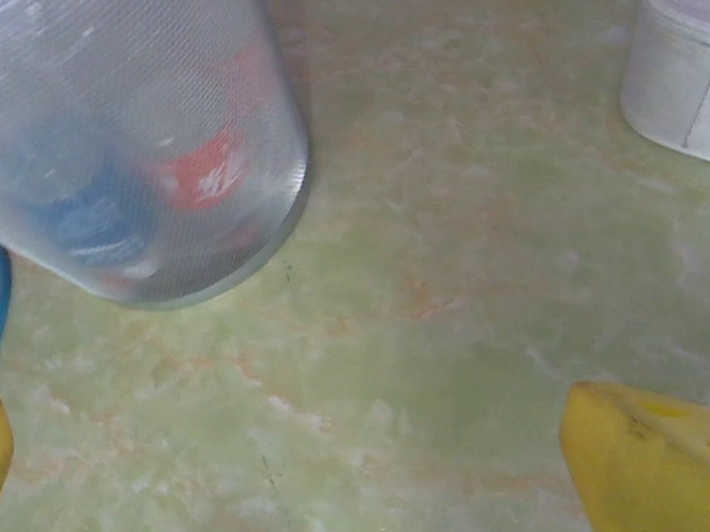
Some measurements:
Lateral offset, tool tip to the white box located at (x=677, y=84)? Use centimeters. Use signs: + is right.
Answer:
21.7
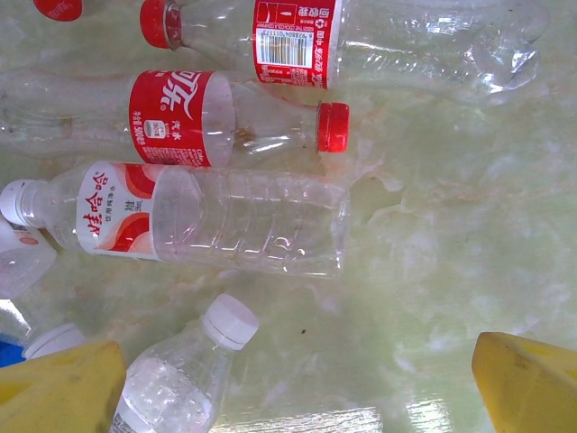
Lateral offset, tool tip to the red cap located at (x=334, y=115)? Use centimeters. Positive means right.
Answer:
2.4
